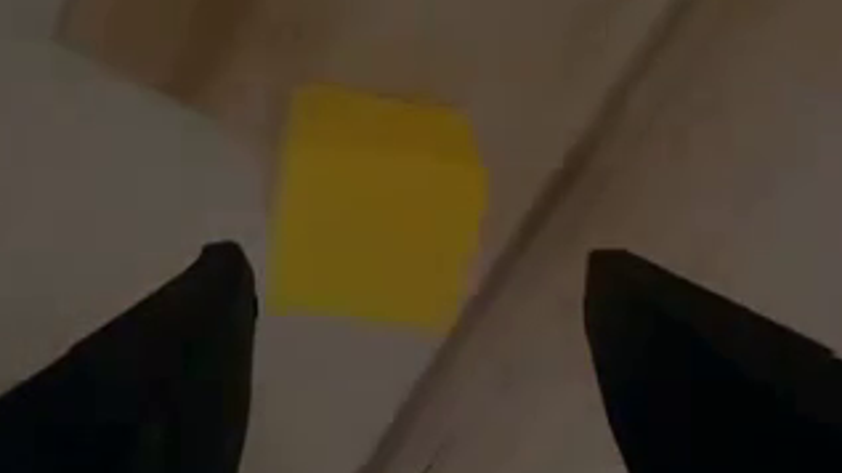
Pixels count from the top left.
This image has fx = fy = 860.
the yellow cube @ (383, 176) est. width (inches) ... 1.2
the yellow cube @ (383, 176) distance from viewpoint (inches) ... 5.0
